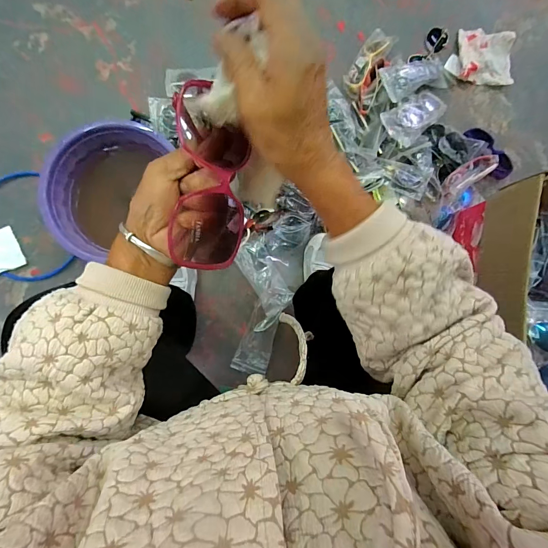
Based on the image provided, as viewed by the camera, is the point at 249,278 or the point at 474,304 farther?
the point at 249,278

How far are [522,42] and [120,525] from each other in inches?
46.85

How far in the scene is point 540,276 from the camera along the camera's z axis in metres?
0.641

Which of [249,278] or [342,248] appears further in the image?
[249,278]

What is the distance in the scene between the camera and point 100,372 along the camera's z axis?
24.9cm

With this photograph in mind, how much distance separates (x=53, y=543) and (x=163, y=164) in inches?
9.27

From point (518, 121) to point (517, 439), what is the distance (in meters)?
0.931

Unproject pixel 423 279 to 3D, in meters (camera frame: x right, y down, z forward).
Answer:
(0.107, 0.004, 0.231)

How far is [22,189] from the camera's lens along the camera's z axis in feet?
2.500

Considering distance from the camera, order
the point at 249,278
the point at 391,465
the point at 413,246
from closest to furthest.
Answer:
the point at 391,465 < the point at 413,246 < the point at 249,278

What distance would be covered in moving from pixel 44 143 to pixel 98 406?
0.781 m

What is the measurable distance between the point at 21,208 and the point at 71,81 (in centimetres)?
32.8

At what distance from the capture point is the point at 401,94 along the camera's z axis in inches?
29.90

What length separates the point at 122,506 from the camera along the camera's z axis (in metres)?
0.156

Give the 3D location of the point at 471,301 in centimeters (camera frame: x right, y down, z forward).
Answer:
(15.1, 2.1, 24.6)

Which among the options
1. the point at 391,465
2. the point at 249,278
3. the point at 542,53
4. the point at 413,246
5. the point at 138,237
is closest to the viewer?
the point at 391,465

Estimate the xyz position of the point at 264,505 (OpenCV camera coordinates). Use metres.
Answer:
(-0.004, 0.104, 0.146)

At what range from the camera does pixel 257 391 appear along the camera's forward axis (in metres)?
0.284

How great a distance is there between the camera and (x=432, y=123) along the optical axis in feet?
2.509

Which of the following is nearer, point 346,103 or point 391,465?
point 391,465

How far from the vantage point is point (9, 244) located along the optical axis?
759 mm

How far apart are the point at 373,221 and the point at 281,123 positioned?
0.314 ft

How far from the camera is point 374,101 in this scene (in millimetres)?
761
